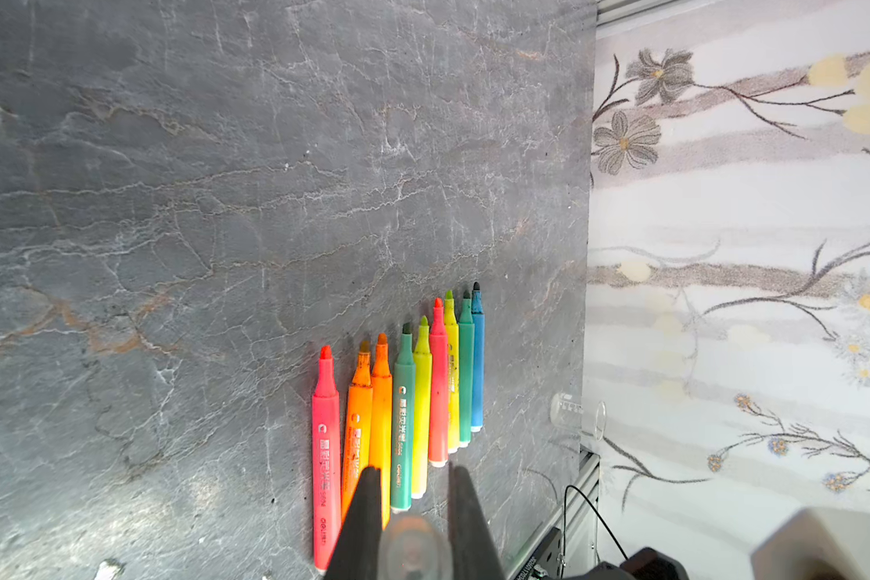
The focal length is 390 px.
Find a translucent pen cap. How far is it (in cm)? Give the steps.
Pixel: (413, 564)
Endpoints: (377, 564), (453, 564)
Size in the image = 453 - 377 = 76 px
True size ≈ 1.2 cm
Distance from the camera = focal length * true size / size in the image = 390 * 1.2 / 76 = 6.2 cm
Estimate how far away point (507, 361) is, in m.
0.413
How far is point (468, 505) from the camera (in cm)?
7.7
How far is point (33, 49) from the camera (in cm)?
13.0
